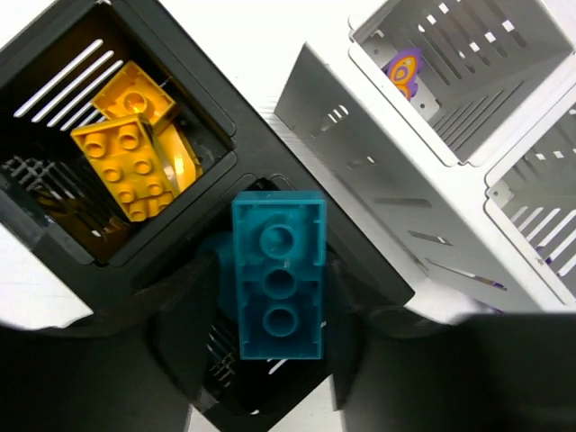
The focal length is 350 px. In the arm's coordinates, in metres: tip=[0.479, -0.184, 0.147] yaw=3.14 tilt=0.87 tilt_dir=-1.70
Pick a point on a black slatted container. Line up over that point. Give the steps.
Black slatted container: pixel (57, 206)
Spot straight below the gripper: (268, 259)
Offset right in the image ≈ -0.090 m
Offset up in the image ≈ 0.023 m
Image right, in the arm's axes = (cos(yaw), sin(yaw)) = (cos(3.14), sin(3.14)) = (-1.000, 0.002)
Image up, in the arm's axes = (-sin(yaw), cos(yaw)) = (-0.002, -1.000)
Move = offset right × image right + offset up × image up = -0.090 × (-1.000, 0.002) + 0.023 × (-0.002, -1.000) = (0.090, -0.023) m
Target = tip + move = (0.479, -0.184) + (0.090, -0.023) = (0.569, -0.207) m
Distance to move = √(0.090² + (-0.023)²) = 0.093 m
Lined up already (within 0.02 m)? 0.093 ≥ 0.02, so no
